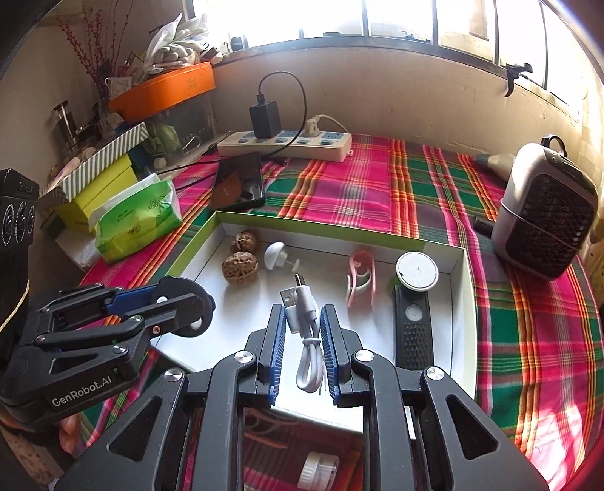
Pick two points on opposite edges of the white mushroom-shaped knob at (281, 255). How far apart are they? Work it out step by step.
True span: about 2.0 cm
Endpoints: (281, 266), (283, 243)
Span in the image = sqrt((283 - 281)^2 + (266 - 243)^2) = 23 px
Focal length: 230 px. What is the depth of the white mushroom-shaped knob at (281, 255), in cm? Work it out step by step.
Distance = focal length * true span / span in the image = 230 * 2.0 / 23 = 20.0 cm
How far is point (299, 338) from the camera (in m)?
0.164
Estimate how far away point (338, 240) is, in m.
0.199
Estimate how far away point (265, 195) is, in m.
0.292
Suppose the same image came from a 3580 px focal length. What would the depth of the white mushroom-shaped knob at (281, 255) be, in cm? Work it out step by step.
Distance = focal length * true span / span in the image = 3580 * 2.0 / 23 = 311.3 cm
